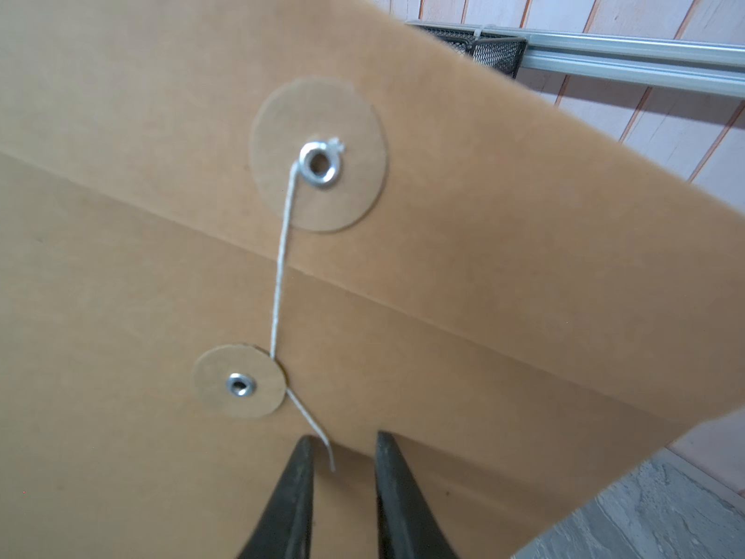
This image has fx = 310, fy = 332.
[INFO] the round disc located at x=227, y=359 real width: 0.026 m
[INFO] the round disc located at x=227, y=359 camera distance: 0.084 m
